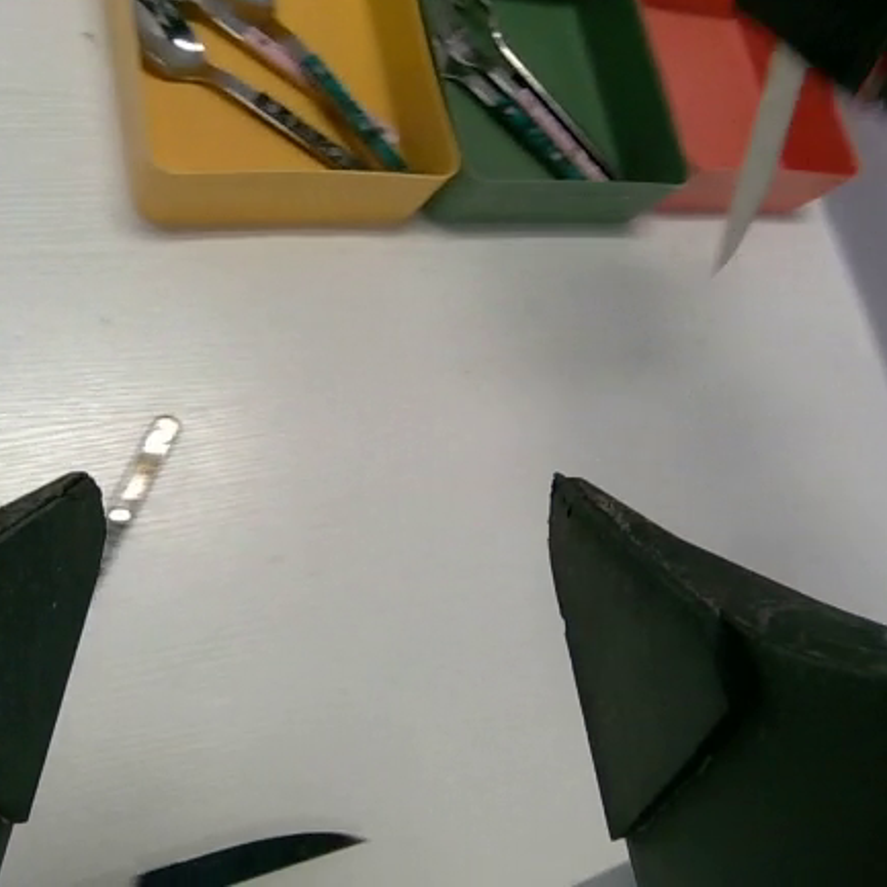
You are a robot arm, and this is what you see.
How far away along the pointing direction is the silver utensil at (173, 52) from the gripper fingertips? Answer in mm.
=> about 373 mm
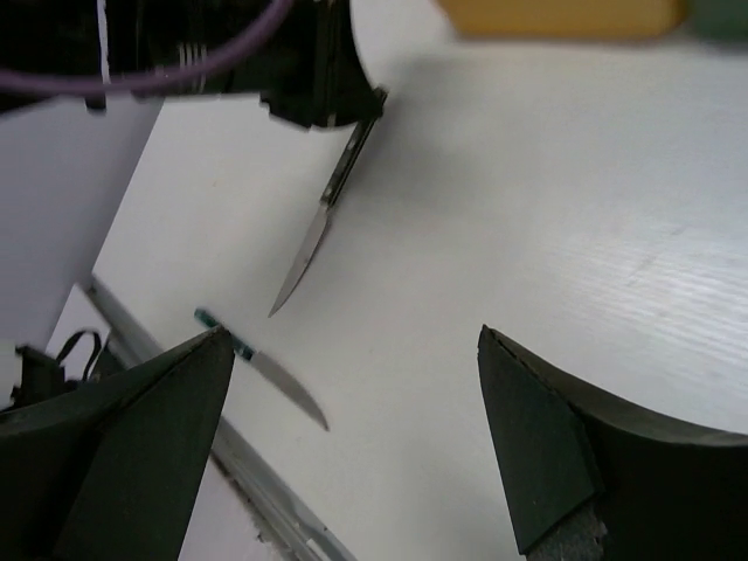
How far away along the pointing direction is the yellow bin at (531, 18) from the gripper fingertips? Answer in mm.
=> about 273 mm
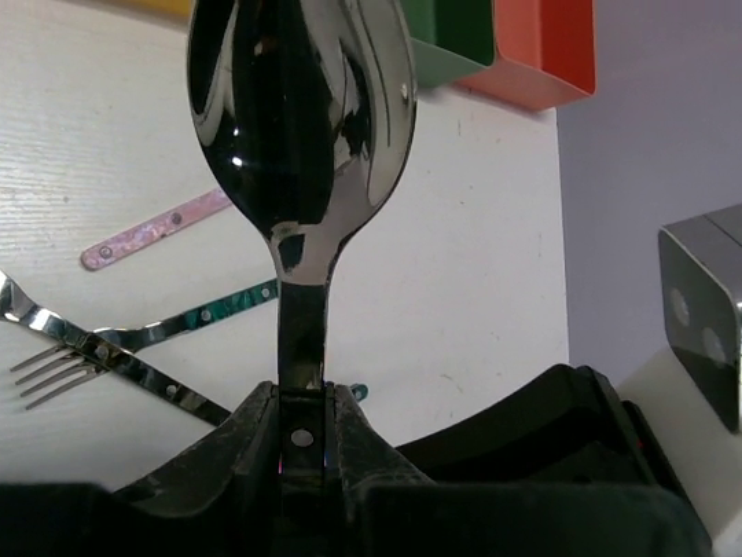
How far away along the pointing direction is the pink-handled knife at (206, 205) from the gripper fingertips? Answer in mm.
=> about 188 mm
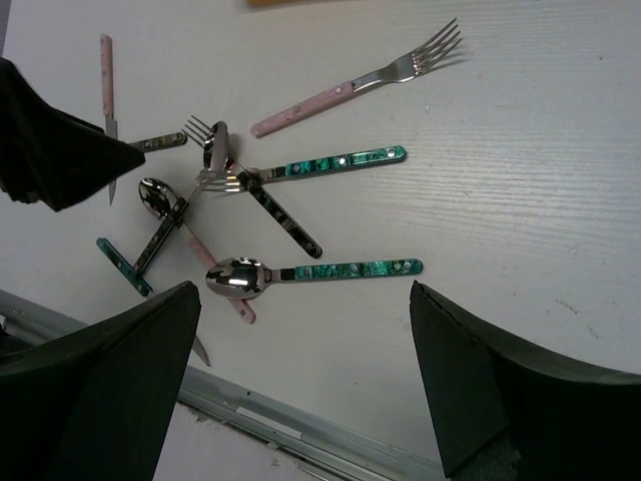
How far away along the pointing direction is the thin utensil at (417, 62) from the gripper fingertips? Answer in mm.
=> about 258 mm
